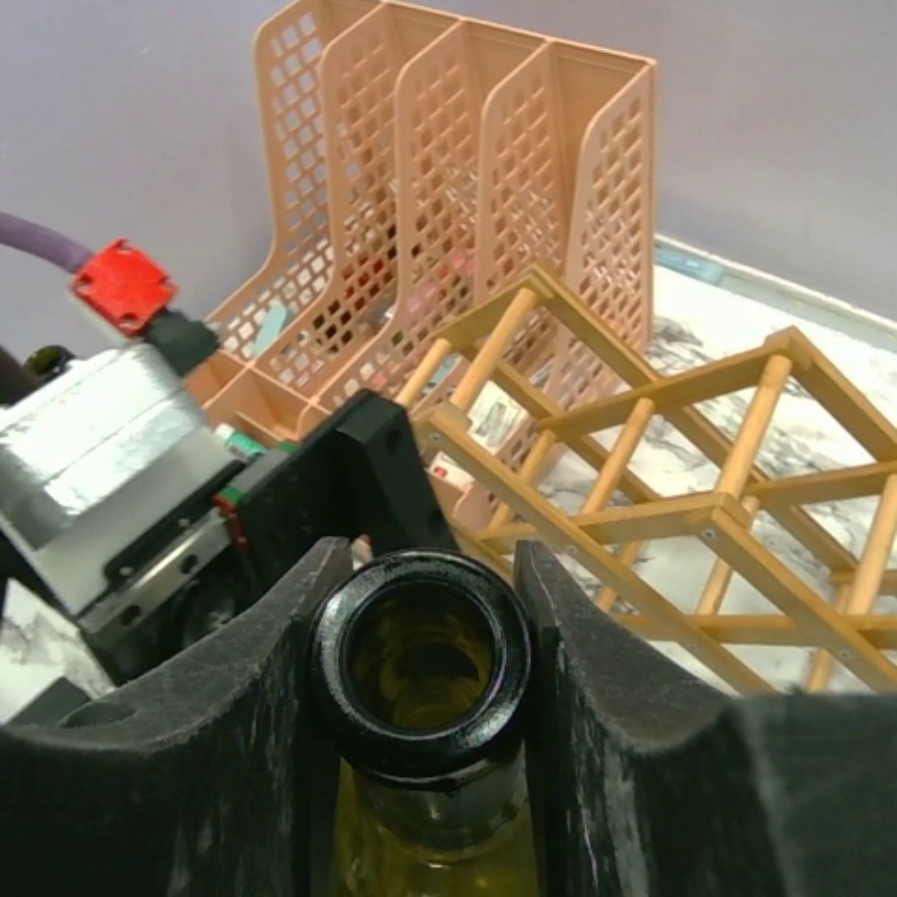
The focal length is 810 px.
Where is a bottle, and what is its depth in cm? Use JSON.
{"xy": [421, 626], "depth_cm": 11.6}
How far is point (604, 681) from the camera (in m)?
0.082
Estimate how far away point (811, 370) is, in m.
0.432
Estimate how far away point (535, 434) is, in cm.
63.0
